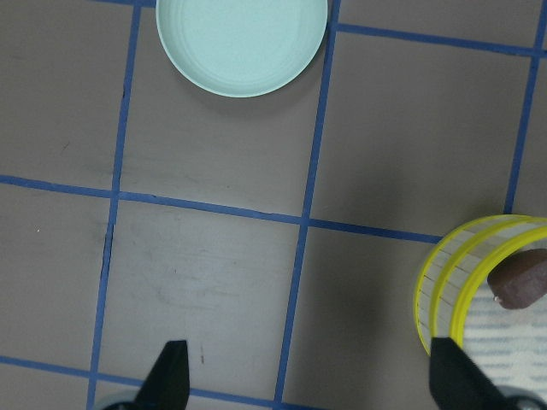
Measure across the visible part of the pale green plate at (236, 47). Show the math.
Actual size ~ 17.8 cm
Edges: (164, 48), (317, 48)
Size in the image = 317 - 164 = 153 px
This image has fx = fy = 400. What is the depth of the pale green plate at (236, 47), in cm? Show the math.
Depth = focal length * actual size / size in the image = 400 * 17.8 / 153 = 46.5 cm
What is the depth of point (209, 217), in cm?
49.5
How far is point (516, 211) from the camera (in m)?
0.48
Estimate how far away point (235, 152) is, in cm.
48.9
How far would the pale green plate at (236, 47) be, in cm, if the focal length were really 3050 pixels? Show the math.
Depth = focal length * actual size / size in the image = 3050 * 17.8 / 153 = 354.8 cm
